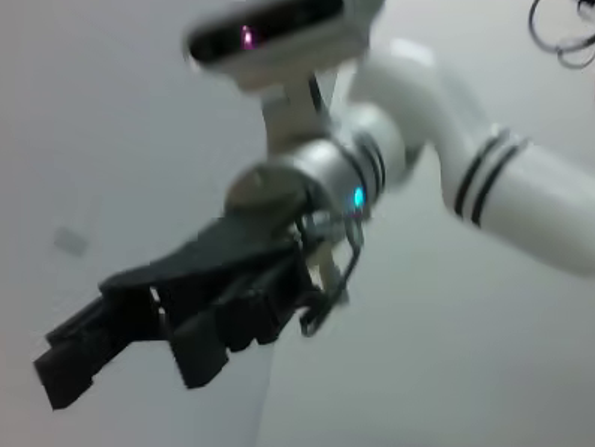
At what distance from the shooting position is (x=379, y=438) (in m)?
2.722

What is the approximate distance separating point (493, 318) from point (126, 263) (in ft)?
6.920

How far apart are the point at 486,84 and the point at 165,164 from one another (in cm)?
201.6

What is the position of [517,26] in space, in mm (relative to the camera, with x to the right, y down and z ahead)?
(626, -562, 2712)

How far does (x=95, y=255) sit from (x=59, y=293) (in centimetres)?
4.7

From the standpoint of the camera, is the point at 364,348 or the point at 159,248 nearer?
the point at 159,248

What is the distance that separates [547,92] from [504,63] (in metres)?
0.149

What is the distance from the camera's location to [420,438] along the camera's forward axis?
273.3cm

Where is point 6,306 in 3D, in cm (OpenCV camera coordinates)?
(-26.1, 7.5, 80.5)

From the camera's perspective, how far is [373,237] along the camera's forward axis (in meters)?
2.737

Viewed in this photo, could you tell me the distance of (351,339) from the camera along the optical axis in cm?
272.2

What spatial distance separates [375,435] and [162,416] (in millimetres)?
2001

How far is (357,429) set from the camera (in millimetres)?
2716

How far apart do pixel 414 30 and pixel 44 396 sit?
2.099 m

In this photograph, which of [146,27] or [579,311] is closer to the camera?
[146,27]

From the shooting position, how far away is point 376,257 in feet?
8.969

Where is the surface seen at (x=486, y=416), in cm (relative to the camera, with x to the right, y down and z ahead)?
(56.2, 57.7, 275.6)

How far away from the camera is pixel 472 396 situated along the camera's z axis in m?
2.756

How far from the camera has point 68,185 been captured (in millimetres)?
815

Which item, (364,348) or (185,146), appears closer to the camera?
(185,146)

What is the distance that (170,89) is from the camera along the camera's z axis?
826 millimetres
